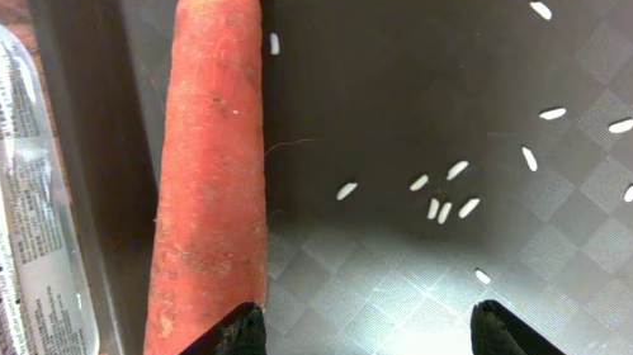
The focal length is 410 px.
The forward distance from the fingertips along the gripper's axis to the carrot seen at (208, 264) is six millimetres.
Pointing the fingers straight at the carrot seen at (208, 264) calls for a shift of thirty-six millimetres left and twelve millimetres up.
